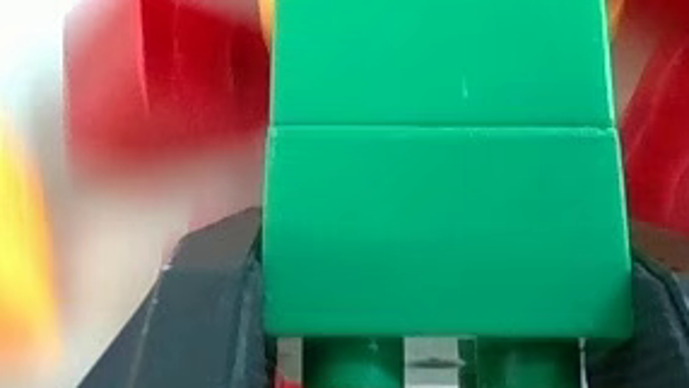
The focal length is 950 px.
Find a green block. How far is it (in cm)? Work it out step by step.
Position in the image: (396, 37)
Edges: (275, 37), (605, 37)
Size in the image = 605 - 275 = 330 px
Real size ~ 3.1 cm
Distance from the camera = focal length * real size / size in the image = 950 * 3.1 / 330 = 8.9 cm
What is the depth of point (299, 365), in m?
0.088
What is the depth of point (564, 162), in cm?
8.5
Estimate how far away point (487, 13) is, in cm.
9.2
